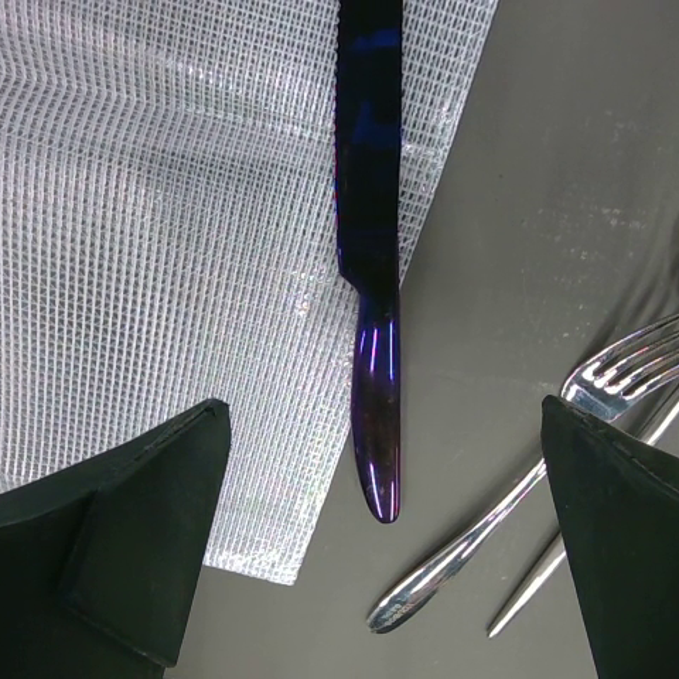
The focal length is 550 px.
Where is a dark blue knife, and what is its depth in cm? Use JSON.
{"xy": [375, 382], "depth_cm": 19.1}
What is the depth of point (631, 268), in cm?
17.7
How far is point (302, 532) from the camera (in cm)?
22.5
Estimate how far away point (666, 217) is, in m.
0.170
